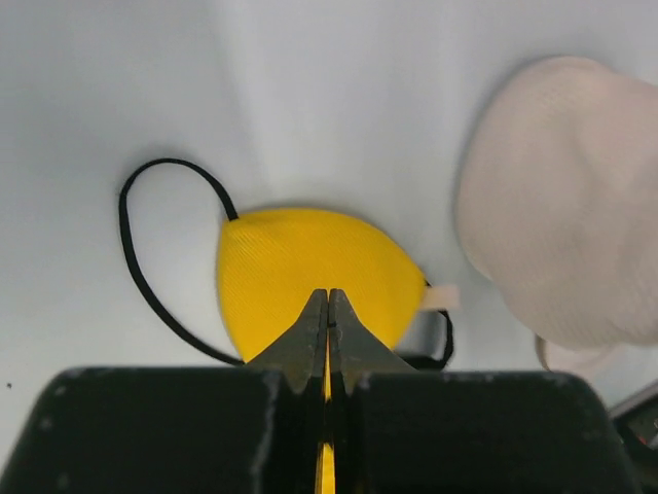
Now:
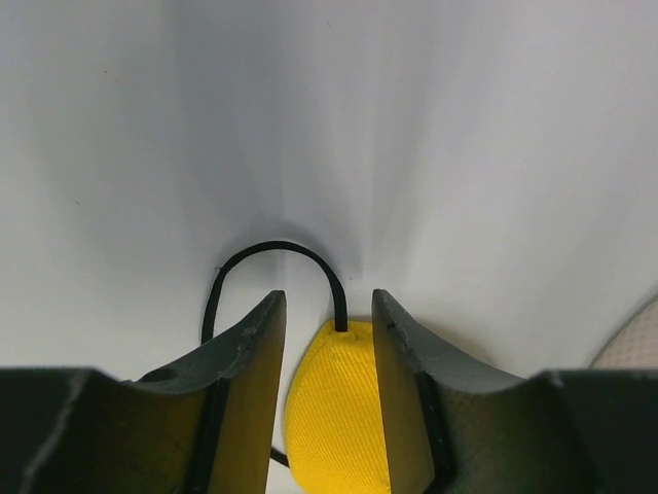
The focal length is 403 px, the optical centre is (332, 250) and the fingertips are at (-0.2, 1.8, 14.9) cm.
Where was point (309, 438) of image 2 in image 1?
[244, 310]
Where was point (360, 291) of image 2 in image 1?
[236, 188]
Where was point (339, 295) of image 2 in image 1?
[223, 194]
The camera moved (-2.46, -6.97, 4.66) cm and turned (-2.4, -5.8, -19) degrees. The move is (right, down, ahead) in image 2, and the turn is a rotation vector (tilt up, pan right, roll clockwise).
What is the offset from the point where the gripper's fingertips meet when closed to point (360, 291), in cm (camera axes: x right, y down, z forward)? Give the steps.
Match in image 1: (236, 188)
Lens distortion: small
Without the rotation = (236, 188) rotated by (2.4, 5.8, 19) degrees = (305, 151)
Shift in y = 151 - 291 = -140 px
Pixels from centre = 151 - 250 = -99 px
Depth = (focal length × move down - pixels from centre × move ahead) / shift = (403 × (-6.97) - (-99) × 4.66) / (-140) = (-2808.91 - (-461.34)) / (-140) = -2347.57 / (-140) = 16.8 cm
Right of the camera = (x - centre x) × depth / focal length = (360 - 332) × 16.8 / 403 = 1.2 cm
Down from the camera = (y - centre y) × depth / focal length = (291 - 250) × 16.8 / 403 = 1.7 cm
Offset = (right, down, depth) - fingertips = (1.2, 1.7, 16.8) - (-0.2, 1.8, 14.9) = (1.4, -0.1, 1.9) cm
If I closed now, would that point be between the fingertips? maybe
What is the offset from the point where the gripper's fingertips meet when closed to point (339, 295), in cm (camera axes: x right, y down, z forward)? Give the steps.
Match in image 1: (223, 194)
Lens distortion: small
Without the rotation = (223, 194) rotated by (2.4, 5.8, 19) degrees = (291, 153)
Shift in y = 153 - 295 = -142 px
Pixels from centre = 153 - 250 = -97 px
Depth = (focal length × move down - pixels from centre × move ahead) / shift = (403 × (-6.97) - (-97) × 4.66) / (-142) = (-2808.91 - (-452.02)) / (-142) = -2356.89 / (-142) = 16.6 cm
Right of the camera = (x - centre x) × depth / focal length = (339 - 332) × 16.6 / 403 = 0.3 cm
Down from the camera = (y - centre y) × depth / focal length = (295 - 250) × 16.6 / 403 = 1.9 cm
Offset = (right, down, depth) - fingertips = (0.3, 1.9, 16.6) - (-0.2, 1.8, 14.9) = (0.5, 0.1, 1.7) cm
If I closed now, would that point be between the fingertips? maybe
